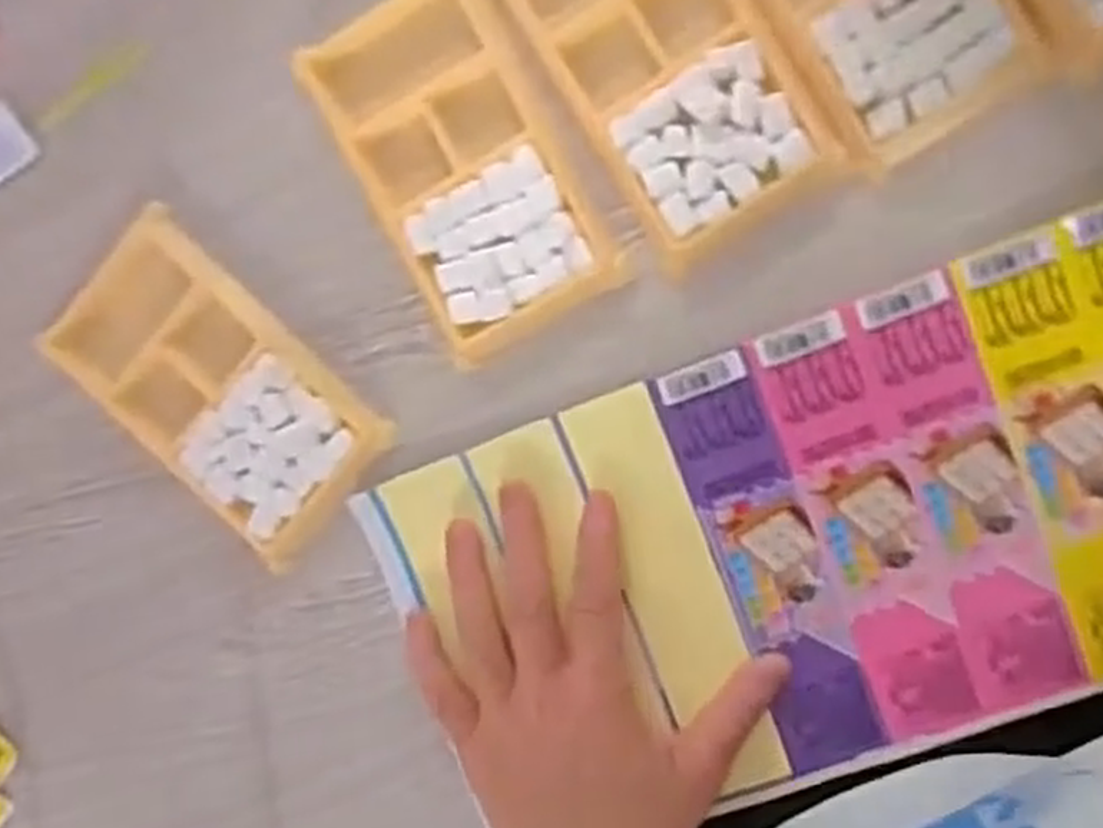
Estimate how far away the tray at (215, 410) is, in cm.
45.4
